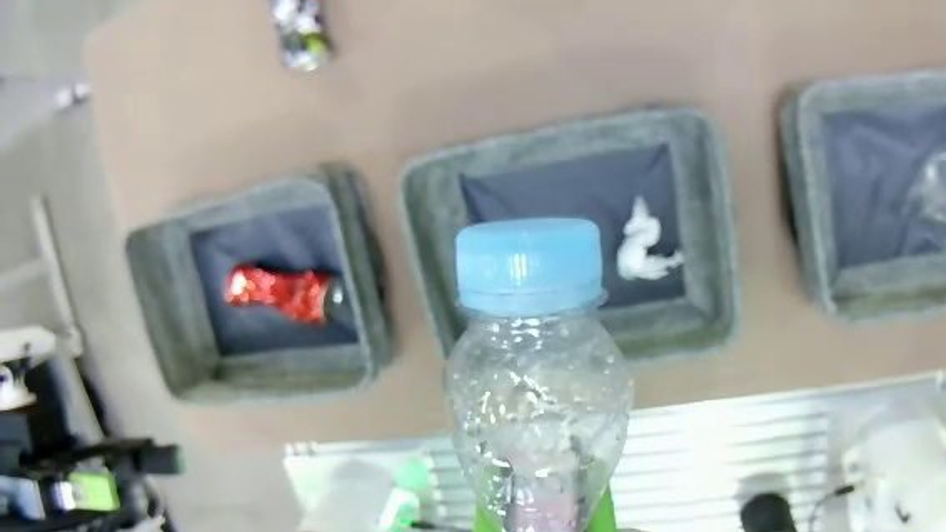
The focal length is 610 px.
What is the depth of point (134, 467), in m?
0.409
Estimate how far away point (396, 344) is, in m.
0.669
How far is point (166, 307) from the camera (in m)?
0.642
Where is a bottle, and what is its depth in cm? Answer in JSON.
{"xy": [539, 387], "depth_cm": 11.5}
